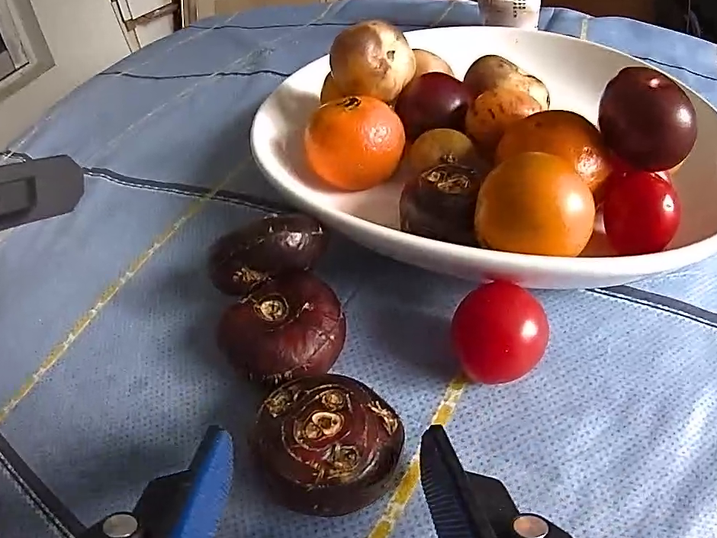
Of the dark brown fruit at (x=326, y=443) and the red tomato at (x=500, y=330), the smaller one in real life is the red tomato.
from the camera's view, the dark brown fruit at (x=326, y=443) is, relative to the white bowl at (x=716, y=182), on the left.
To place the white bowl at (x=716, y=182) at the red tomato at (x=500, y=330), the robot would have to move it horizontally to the left in the image.
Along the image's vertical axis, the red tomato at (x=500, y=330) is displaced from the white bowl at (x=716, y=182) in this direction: down.
